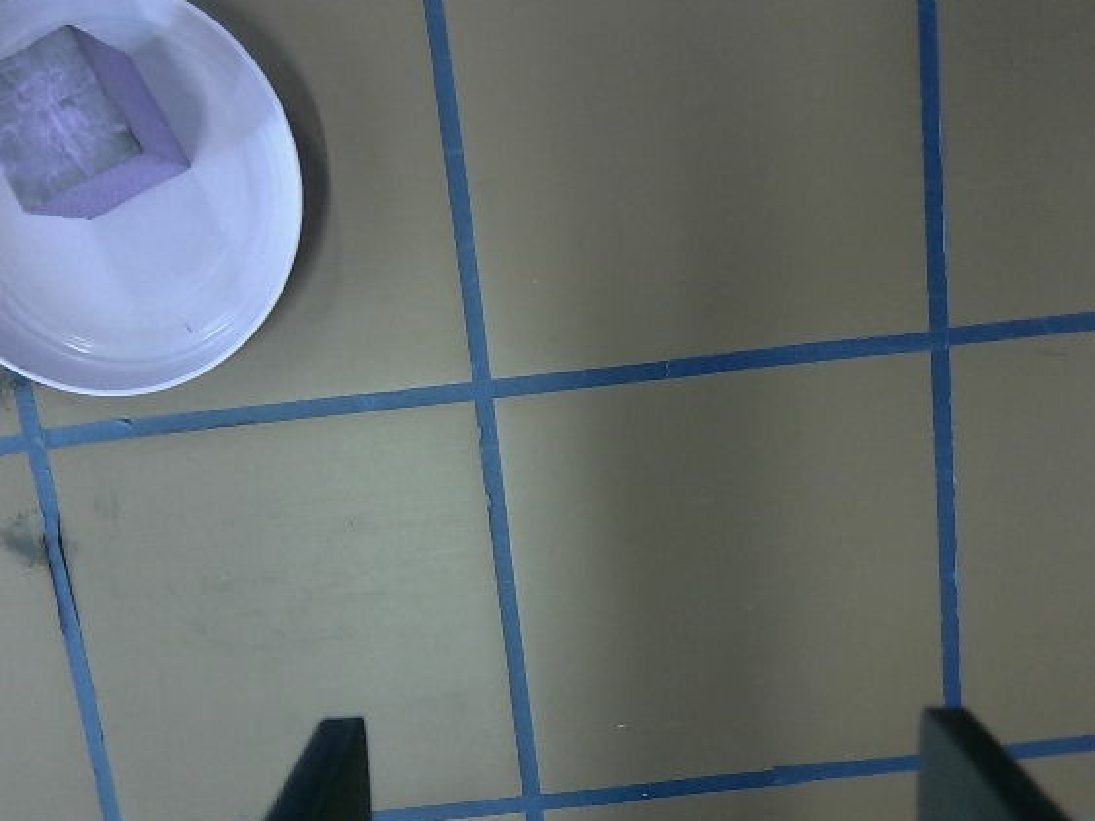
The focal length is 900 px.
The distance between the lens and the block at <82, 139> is 40 cm.
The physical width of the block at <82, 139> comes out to 8 cm.
